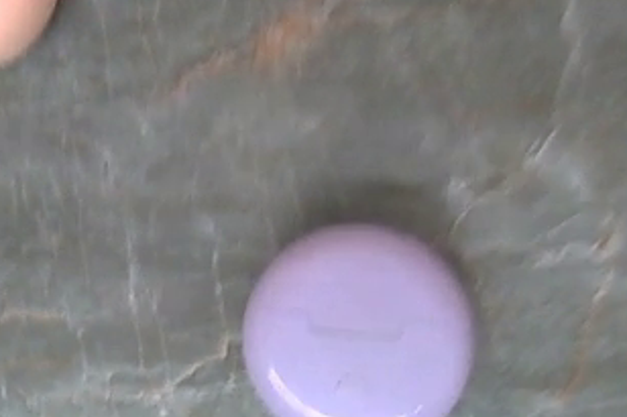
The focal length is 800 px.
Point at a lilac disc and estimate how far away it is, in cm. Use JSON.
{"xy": [359, 324], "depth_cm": 16.5}
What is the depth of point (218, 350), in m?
0.191
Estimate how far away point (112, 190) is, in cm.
19.3
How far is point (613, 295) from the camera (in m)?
0.173
